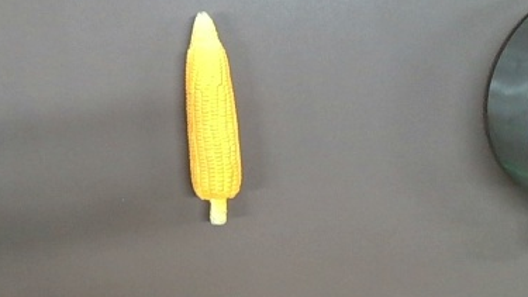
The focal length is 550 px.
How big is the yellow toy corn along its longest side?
about 0.209 metres
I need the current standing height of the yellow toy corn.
about 0.044 metres
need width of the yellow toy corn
about 0.046 metres
